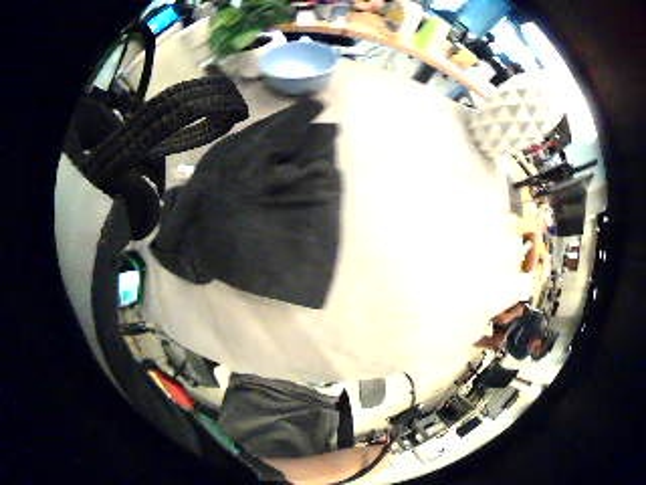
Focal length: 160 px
The spot at pixel x=433, y=172 is how far from the spot at pixel x=443, y=209 in millimetres?
~61 millimetres
I need to know: is the spot at pixel x=364, y=249 over 300 millimetres from the camera? True or false?
False.
From the camera's viewpoint, is the spot at pixel x=360, y=249 closer in than the spot at pixel x=453, y=257? True or false?
True.
For this image, is the spot at pixel x=443, y=209 less than 400 millimetres away from the camera? True or false?
True.
what depth is the spot at pixel x=384, y=192 at
In millimetres, please.
The camera is 193 millimetres from the spot at pixel x=384, y=192.
